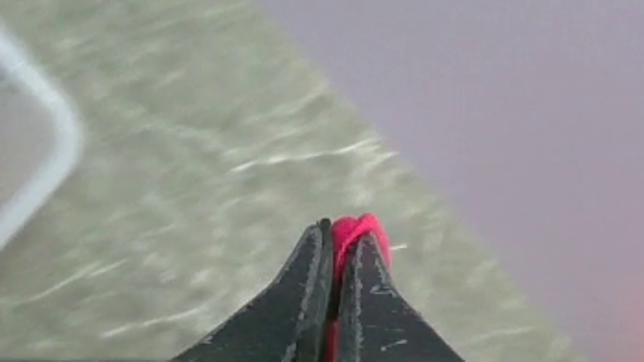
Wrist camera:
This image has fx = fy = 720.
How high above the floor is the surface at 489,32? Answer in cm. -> Roughly 17.5 cm.
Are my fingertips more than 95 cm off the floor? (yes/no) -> No.
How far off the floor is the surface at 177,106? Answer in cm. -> Roughly 0.0 cm.
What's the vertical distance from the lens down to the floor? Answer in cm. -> Roughly 48.7 cm.
